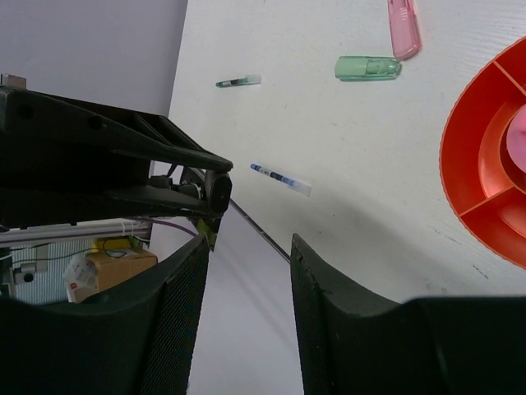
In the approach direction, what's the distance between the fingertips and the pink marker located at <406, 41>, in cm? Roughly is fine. 26
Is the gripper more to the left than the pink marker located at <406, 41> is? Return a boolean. true
